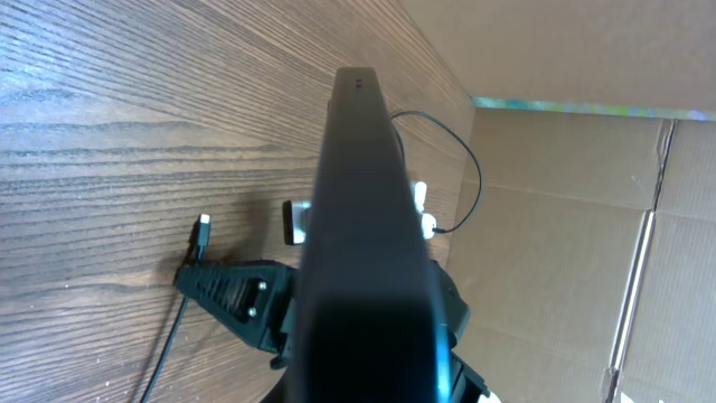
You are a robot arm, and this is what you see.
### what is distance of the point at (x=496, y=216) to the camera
1.008 m.

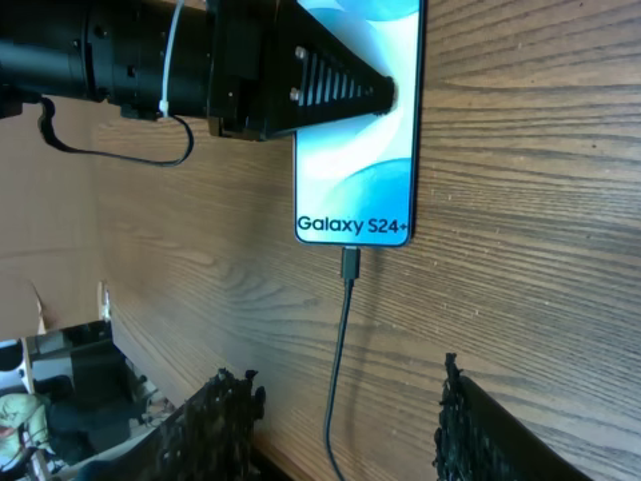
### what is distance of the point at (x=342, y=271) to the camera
0.305 m.

